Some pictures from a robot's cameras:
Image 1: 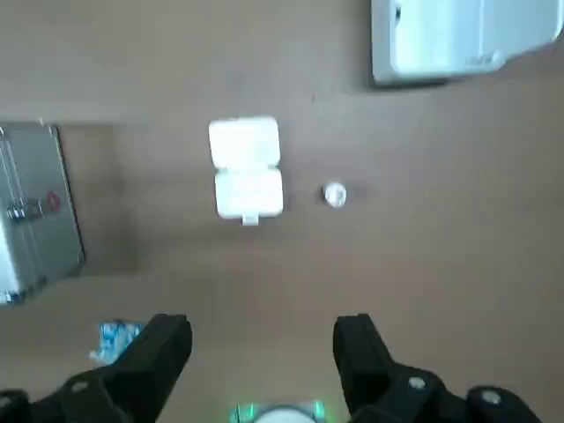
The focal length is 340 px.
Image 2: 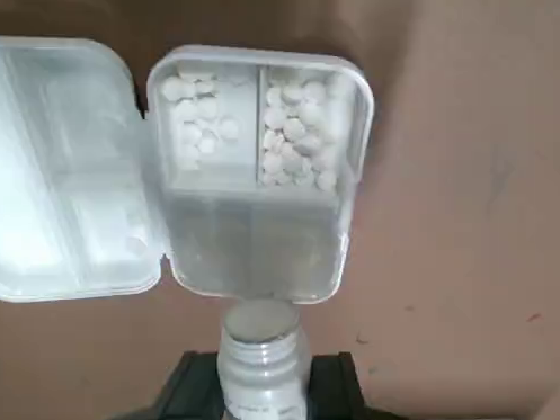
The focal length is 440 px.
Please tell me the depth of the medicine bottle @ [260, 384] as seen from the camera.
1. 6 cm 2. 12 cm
2
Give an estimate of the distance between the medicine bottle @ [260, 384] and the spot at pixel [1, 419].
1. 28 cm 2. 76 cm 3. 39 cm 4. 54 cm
1
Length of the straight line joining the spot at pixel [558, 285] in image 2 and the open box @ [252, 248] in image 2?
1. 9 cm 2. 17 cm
2
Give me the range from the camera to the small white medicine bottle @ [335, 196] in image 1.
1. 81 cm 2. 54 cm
2
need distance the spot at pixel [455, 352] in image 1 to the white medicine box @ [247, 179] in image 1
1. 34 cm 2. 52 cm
2
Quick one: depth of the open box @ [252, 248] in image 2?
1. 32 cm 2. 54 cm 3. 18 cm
3
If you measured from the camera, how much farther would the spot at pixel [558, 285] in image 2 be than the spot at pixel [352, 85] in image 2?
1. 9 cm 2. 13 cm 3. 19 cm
1
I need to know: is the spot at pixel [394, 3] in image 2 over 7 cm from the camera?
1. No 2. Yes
2
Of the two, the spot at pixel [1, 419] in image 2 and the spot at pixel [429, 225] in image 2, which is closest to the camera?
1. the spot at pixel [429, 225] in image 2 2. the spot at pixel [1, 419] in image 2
1
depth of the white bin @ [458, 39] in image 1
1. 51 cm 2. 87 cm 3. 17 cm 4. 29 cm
1
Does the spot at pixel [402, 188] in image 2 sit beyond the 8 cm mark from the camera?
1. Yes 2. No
1
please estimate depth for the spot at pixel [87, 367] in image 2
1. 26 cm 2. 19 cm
1
